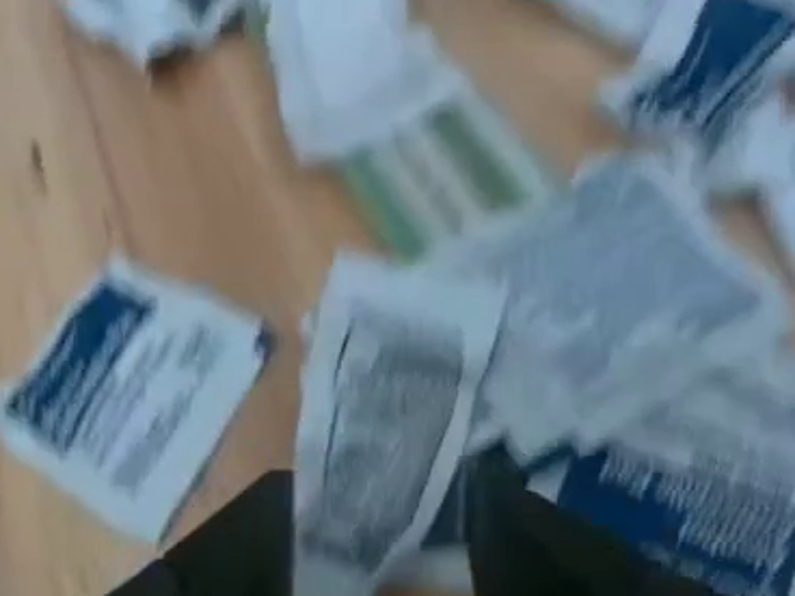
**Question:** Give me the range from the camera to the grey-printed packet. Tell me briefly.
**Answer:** From the viewpoint of this photo, the grey-printed packet is 128 mm away.

